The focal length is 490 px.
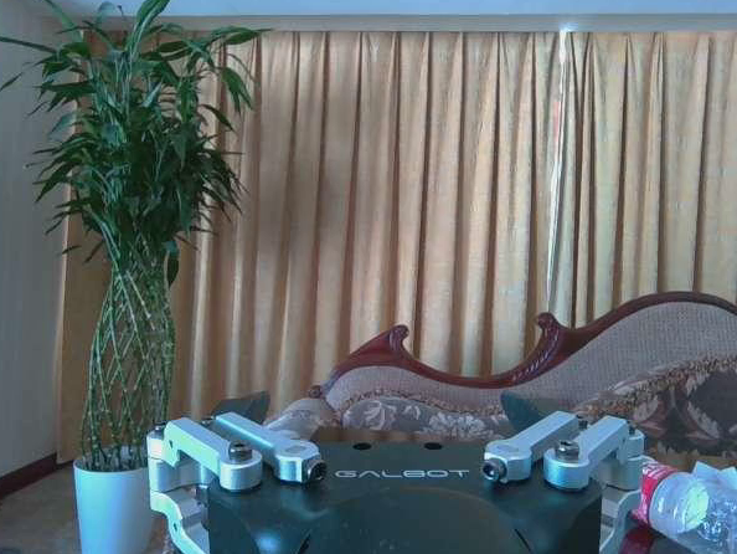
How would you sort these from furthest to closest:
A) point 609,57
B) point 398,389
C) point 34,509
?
point 609,57 → point 34,509 → point 398,389

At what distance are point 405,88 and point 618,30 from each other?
1.082 metres

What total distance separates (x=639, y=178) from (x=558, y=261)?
58.2 cm

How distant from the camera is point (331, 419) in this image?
162.3 cm

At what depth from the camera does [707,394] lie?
1.543 metres

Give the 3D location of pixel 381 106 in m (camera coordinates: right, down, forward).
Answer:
(0.065, -0.865, 2.494)

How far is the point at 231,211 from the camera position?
2.534m

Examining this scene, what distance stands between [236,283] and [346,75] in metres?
1.210

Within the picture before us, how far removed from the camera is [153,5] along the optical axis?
169.7 cm

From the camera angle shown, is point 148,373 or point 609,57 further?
point 609,57

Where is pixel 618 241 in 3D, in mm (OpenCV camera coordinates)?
(1243, -176, 2440)

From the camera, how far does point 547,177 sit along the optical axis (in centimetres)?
241.5

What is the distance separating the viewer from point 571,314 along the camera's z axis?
2.391 meters

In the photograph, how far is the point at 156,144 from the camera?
5.837 feet

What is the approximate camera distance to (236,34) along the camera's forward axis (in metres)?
1.955

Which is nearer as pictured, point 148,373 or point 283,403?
point 148,373

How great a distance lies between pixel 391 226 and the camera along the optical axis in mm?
2477

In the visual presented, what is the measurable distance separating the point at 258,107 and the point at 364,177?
0.663 meters

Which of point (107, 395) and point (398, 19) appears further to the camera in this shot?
point (398, 19)

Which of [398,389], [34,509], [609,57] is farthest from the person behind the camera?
[609,57]

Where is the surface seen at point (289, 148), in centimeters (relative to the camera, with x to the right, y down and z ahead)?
(-40.7, -66.1, 252.4)

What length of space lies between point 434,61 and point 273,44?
33.11 inches

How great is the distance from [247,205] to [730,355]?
6.982 feet
